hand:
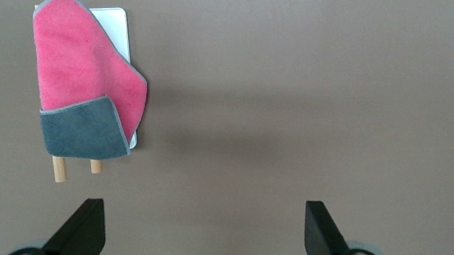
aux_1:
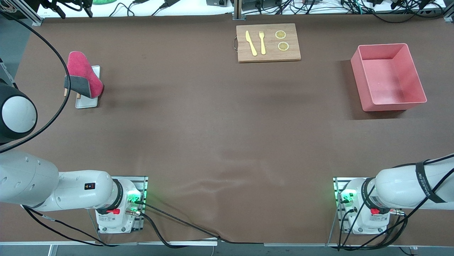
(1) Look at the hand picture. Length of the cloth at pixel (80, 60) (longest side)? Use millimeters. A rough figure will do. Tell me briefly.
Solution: Approximately 214 millimetres.
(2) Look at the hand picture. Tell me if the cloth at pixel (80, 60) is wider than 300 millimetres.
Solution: no
